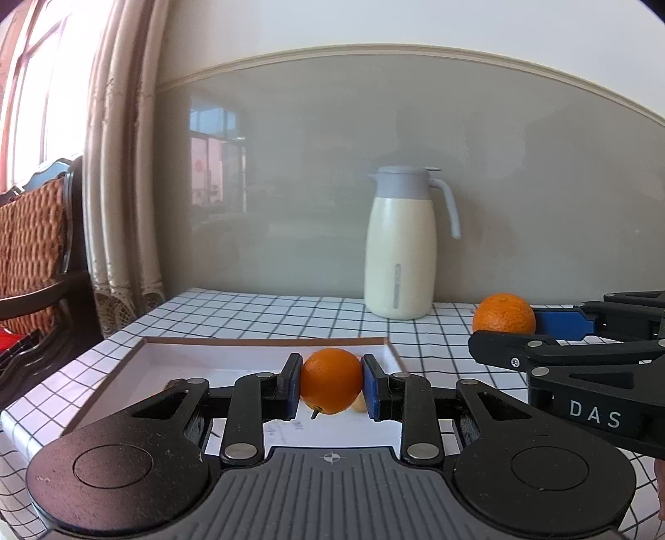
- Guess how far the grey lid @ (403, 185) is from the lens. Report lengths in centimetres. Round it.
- 50 cm
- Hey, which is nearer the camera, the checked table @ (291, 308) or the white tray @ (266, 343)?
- the white tray
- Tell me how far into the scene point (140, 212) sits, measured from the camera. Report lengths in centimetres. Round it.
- 63 cm
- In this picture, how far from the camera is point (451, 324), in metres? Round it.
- 0.54 m
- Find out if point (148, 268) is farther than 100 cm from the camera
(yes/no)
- no
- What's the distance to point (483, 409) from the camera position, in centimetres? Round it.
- 8 cm
